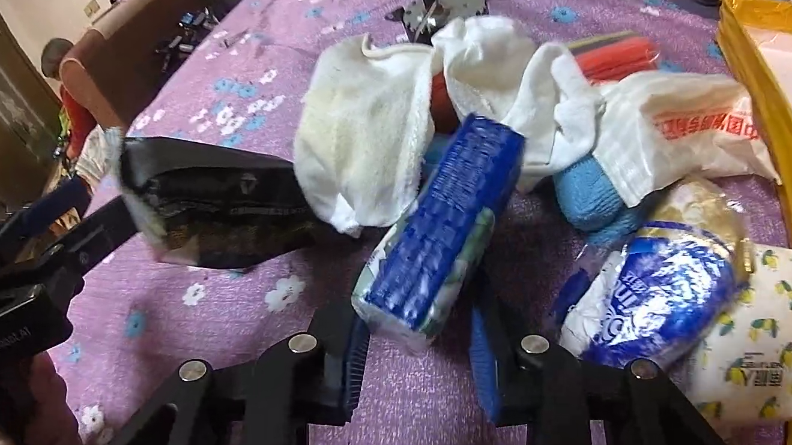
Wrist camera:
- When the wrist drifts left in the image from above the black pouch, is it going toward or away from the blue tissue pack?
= away from
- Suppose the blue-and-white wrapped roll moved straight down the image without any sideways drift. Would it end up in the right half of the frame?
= yes
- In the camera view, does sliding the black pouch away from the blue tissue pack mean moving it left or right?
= left
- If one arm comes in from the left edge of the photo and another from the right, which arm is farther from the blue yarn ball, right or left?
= left
